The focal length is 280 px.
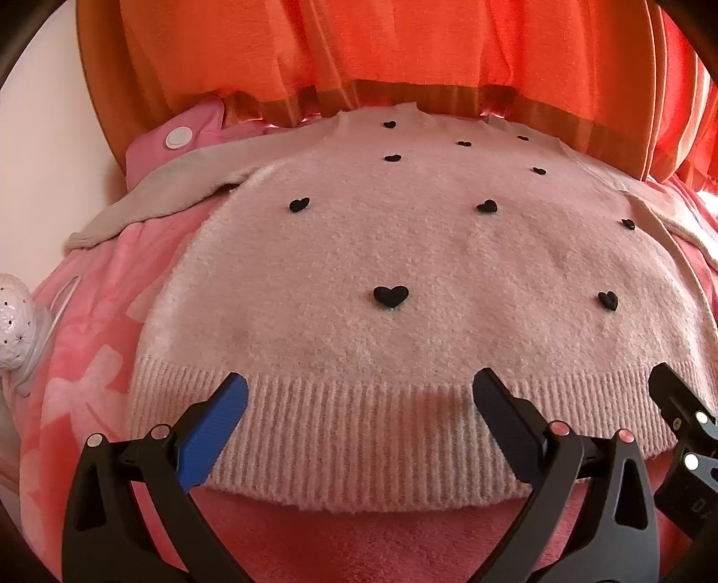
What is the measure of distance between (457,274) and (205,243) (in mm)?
201

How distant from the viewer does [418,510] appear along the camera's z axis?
86 mm

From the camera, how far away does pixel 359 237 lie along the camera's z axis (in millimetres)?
198

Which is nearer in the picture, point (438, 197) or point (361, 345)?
point (361, 345)

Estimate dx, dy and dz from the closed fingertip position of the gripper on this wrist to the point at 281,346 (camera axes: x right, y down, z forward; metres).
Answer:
(-0.043, -0.005, 0.013)

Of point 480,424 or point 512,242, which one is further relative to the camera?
point 512,242

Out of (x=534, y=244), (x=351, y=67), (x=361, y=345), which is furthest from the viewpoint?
(x=351, y=67)

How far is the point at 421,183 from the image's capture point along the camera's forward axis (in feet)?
0.809

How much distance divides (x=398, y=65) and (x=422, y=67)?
3.9cm

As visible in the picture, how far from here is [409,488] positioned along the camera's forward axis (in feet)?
0.300

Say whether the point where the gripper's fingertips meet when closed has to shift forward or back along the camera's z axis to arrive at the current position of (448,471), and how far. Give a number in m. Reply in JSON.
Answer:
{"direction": "back", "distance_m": 0.037}

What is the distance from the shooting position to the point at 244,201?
25.2cm

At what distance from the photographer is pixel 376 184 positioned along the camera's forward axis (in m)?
0.250

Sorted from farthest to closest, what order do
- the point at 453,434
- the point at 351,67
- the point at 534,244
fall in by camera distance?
the point at 351,67 > the point at 534,244 > the point at 453,434

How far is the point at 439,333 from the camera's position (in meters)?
0.140

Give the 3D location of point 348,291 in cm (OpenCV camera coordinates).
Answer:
(-0.8, 0.0, 16.5)

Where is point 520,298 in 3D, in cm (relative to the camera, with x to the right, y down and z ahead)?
(9.7, 0.4, 14.9)

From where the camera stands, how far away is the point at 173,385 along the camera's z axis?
12.5 centimetres

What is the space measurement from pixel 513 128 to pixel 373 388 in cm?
47.4

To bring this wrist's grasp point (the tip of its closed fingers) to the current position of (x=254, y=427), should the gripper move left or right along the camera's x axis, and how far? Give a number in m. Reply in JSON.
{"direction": "left", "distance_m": 0.051}

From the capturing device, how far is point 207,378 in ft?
0.429

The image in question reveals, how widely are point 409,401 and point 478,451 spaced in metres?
0.040

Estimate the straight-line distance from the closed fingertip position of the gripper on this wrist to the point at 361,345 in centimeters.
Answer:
1.2

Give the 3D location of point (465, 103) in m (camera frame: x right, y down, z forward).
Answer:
(0.180, -0.327, 0.376)

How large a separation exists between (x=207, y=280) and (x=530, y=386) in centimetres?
21.7

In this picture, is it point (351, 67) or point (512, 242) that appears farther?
point (351, 67)

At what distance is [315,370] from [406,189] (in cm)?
18.2
